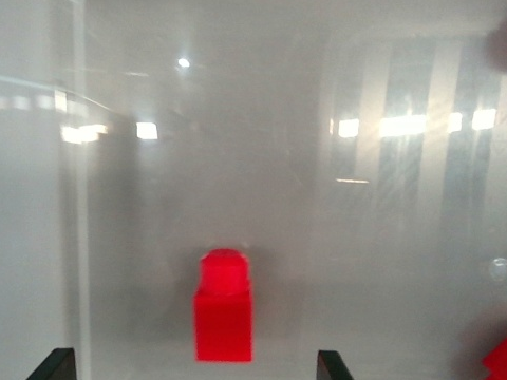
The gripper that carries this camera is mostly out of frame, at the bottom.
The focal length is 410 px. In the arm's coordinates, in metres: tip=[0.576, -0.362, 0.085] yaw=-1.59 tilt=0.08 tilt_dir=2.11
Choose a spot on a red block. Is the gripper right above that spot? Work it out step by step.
Red block: at (222, 302)
Spot straight below the gripper: (208, 325)
Error right in the picture ≈ 0.007 m
Error up in the picture ≈ 0.012 m
Picture right, in the arm's axes = (cos(yaw), sin(yaw)) = (cos(-1.59), sin(-1.59)) = (-0.019, -1.000)
Picture up, in the arm's axes = (-sin(yaw), cos(yaw)) = (1.000, -0.019)
Move = error right × picture right + error up × picture up = 0.007 × (-0.019, -1.000) + 0.012 × (1.000, -0.019) = (0.012, -0.007) m
New position = tip + move = (0.576, -0.362) + (0.012, -0.007) = (0.588, -0.369) m
Length of the move = √(0.012² + (-0.007)²) = 0.014 m
Lined up (within 0.02 m)? 0.014 < 0.02, so yes
